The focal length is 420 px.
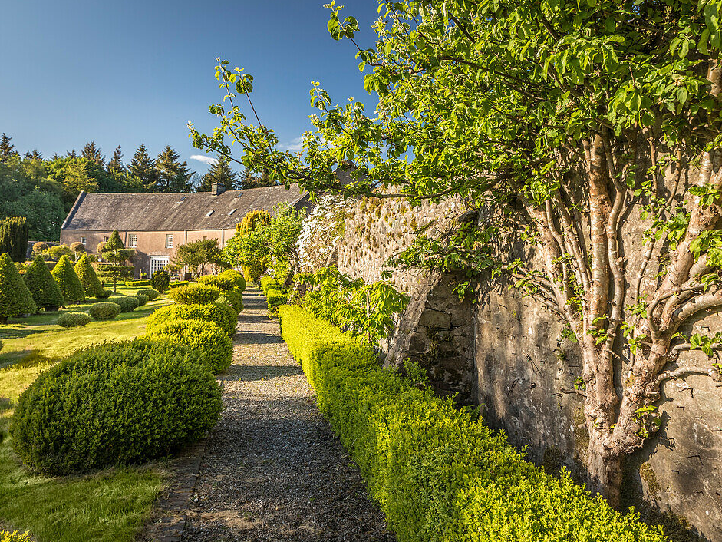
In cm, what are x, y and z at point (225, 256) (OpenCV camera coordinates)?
(-600, -67, 1906)

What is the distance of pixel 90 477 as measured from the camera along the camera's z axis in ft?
14.9

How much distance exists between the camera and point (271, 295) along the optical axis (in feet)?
58.7

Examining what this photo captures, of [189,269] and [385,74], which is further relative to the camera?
[189,269]

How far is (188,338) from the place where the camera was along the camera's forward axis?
8.35 m

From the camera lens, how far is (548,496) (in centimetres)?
241

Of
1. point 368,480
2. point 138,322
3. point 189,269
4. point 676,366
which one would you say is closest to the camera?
point 676,366

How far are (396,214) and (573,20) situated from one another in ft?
16.0

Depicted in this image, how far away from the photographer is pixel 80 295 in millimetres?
20648

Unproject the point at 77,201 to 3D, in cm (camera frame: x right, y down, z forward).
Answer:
(-3212, -791, 4977)

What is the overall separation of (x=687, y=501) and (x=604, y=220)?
2038 millimetres

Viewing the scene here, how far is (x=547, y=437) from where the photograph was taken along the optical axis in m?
3.89

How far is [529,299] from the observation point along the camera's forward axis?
4200 millimetres

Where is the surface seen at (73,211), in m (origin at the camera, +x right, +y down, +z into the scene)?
(-31.99, -6.64, 48.79)

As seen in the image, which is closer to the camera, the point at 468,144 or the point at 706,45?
the point at 706,45

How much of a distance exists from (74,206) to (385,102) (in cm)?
5516

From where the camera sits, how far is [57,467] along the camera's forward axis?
4.55 m

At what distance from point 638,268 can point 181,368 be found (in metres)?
4.99

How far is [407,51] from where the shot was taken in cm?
355

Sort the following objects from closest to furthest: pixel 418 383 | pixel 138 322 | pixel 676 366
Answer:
pixel 676 366
pixel 418 383
pixel 138 322

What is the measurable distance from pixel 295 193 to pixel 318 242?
2871 centimetres

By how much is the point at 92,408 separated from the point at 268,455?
2.02 meters

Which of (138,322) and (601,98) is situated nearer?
(601,98)
